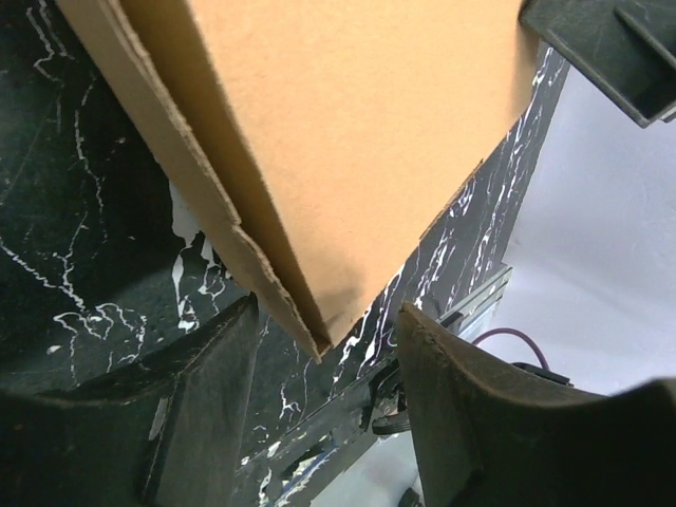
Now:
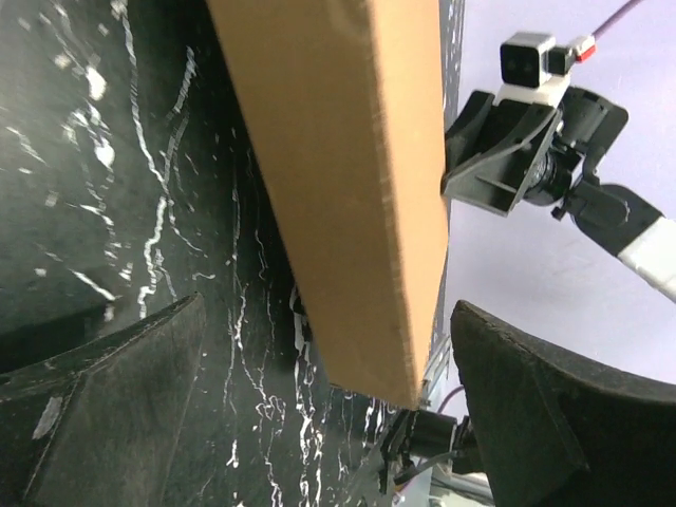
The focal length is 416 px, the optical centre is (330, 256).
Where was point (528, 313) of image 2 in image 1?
[624, 263]
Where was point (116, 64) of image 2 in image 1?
out of view
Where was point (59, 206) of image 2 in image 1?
out of view
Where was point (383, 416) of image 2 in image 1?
[378, 349]
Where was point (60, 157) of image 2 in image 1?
out of view
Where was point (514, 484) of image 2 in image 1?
on the gripper
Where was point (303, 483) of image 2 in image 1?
hidden
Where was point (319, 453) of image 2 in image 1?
hidden
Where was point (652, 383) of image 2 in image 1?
on the gripper
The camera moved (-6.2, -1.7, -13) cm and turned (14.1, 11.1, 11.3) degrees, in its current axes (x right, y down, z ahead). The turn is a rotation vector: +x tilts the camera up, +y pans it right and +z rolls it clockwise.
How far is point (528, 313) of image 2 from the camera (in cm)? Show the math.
Same point in image 1: (624, 263)
Lens distortion: small
Without the rotation = (624, 263) rotated by (-14.1, -11.1, -11.3) degrees = (526, 315)
Shift in x = 526 - 528 = -2 px, too small to triangulate
Depth by eye ≈ 74.8 cm
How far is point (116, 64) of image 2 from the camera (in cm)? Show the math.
Same point in image 1: out of view, so can't triangulate
Depth by eye ≈ 13.7 cm
